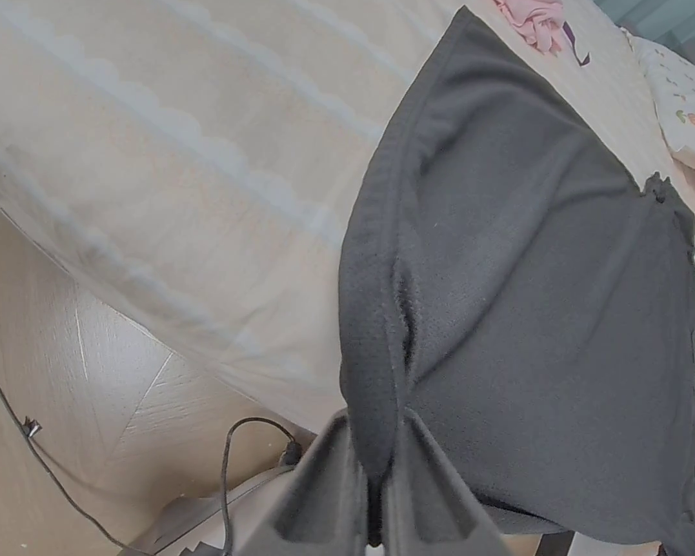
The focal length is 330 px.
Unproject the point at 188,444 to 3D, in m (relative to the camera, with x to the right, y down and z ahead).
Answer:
(-0.247, 0.262, 0.475)

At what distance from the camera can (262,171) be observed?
0.17m

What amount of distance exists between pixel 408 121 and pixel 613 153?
34.8 cm

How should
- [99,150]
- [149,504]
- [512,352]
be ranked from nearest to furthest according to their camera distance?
[99,150], [512,352], [149,504]

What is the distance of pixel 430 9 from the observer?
0.26 m

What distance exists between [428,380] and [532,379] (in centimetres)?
8.1

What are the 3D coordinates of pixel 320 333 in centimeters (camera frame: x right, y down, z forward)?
(-1.4, 2.8, 16.6)

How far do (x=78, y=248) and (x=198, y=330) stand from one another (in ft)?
0.25

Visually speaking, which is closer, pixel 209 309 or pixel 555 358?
pixel 209 309

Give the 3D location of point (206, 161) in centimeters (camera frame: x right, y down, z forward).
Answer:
(-7.1, -5.6, 15.4)

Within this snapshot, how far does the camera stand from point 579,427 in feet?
0.68

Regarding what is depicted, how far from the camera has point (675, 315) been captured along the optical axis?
0.34 m

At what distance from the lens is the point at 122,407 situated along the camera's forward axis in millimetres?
449

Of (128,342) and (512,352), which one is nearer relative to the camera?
(512,352)

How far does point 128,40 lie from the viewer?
14.6 cm

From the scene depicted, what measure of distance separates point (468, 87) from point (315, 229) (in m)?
0.20

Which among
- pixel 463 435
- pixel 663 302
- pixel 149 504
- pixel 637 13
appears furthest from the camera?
pixel 637 13

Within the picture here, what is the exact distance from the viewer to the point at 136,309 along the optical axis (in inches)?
6.55

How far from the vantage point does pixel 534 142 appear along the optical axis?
0.880 ft

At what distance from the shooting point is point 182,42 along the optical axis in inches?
6.29

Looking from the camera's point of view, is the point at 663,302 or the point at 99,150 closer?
the point at 99,150

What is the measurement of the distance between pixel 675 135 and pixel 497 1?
0.60 meters

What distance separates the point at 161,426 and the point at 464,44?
636mm
